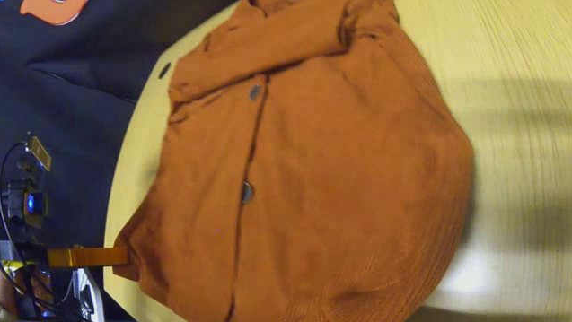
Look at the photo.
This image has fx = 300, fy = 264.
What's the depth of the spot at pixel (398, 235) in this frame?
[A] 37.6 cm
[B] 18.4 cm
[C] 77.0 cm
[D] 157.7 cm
B
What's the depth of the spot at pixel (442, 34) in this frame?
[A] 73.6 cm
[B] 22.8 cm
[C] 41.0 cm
B
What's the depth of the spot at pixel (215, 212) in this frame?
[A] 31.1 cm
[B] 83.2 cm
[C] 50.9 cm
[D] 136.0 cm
A
